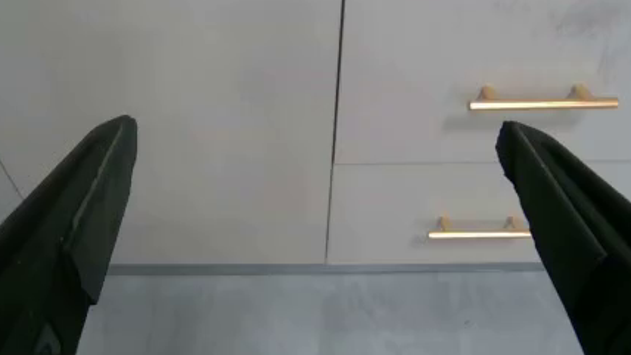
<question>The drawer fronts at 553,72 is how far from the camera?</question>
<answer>52.3 centimeters.</answer>
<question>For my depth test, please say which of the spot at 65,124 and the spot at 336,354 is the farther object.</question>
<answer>The spot at 336,354.</answer>
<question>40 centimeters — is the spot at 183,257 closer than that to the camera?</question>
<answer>No.</answer>
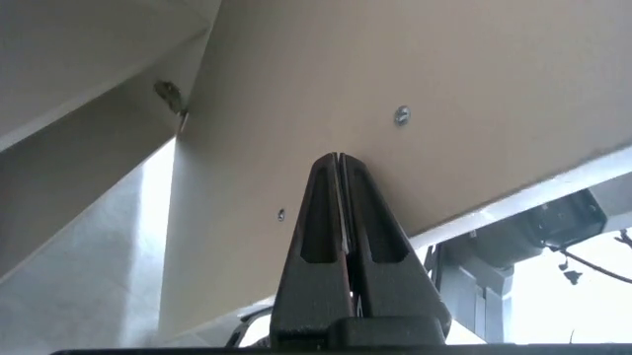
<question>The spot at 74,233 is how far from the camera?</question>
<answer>60.5 centimeters.</answer>
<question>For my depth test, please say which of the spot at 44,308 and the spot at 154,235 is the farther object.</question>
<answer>The spot at 154,235.</answer>
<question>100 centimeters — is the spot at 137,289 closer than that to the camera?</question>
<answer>Yes.</answer>
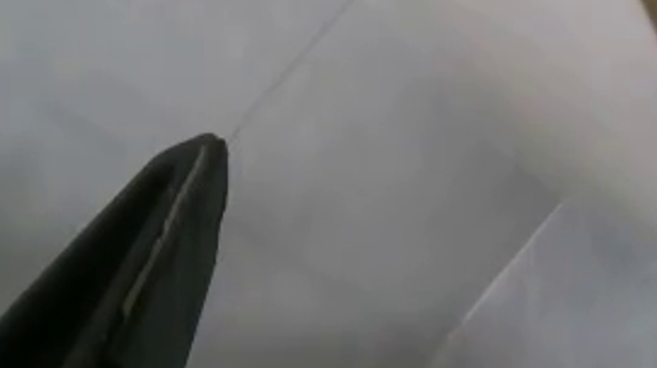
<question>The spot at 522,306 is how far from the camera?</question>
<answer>86.3 centimeters.</answer>
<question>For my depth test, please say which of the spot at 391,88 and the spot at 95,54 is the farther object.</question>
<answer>The spot at 391,88.</answer>
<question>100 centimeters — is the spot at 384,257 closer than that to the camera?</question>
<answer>Yes.</answer>
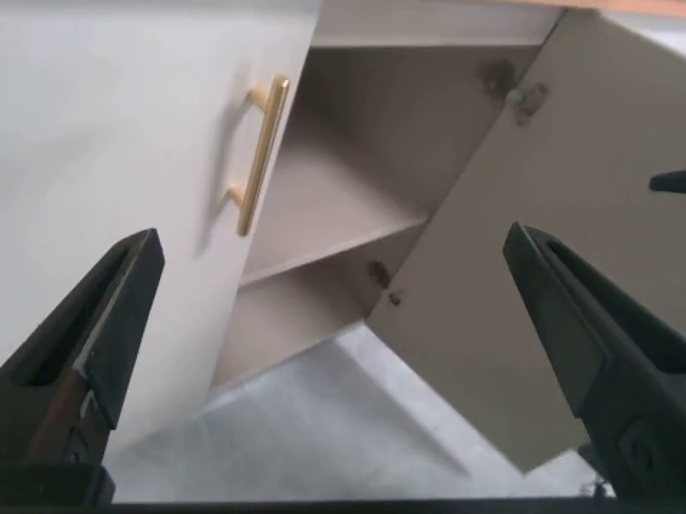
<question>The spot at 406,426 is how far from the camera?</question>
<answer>100.0 centimeters.</answer>
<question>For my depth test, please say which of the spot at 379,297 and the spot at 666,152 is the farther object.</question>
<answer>The spot at 379,297.</answer>
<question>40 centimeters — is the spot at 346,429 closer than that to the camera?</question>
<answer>No.</answer>
